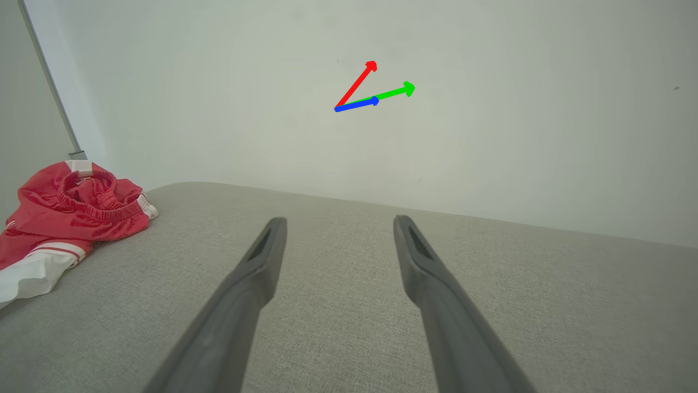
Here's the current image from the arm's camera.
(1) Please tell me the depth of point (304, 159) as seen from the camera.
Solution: Roughly 27.3 inches.
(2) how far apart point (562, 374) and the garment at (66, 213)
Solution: Roughly 23.4 inches.
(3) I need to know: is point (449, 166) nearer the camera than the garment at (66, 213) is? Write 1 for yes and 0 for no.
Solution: 0
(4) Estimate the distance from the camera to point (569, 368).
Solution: Roughly 7.9 inches.
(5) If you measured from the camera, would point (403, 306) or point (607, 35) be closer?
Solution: Point (403, 306).
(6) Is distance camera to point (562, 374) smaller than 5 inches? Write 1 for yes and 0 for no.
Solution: 0
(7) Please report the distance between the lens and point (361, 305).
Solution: Roughly 10.4 inches.
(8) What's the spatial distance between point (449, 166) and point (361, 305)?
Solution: Roughly 16.5 inches.
